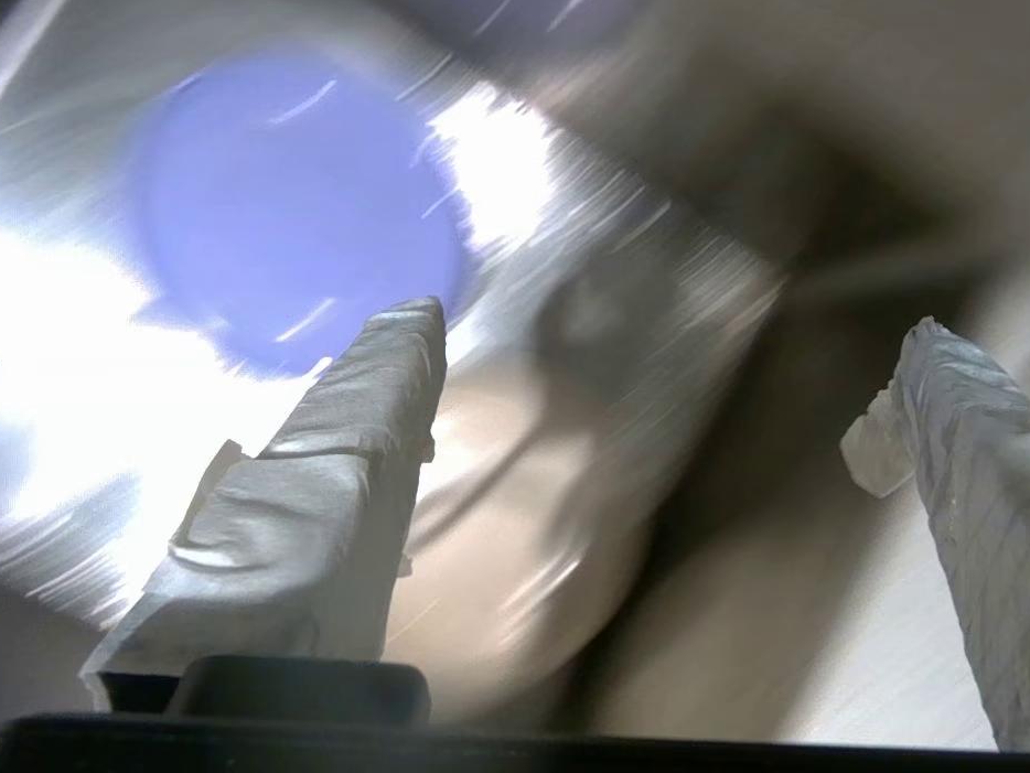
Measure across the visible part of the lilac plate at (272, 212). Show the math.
Actual size ≈ 17.9 cm
Edges: (148, 273), (429, 137)
Size in the image = √((429 - 148)² + (273 - 137)²) = 312 px
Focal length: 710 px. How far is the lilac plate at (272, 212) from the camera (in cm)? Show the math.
Depth = focal length × actual size / size in the image = 710 × 17.9 / 312 = 40.7 cm
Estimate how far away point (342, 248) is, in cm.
42.5
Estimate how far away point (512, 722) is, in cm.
43.9
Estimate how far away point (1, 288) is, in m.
0.395
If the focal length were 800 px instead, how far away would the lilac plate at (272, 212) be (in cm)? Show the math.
Depth = focal length × actual size / size in the image = 800 × 17.9 / 312 = 45.9 cm
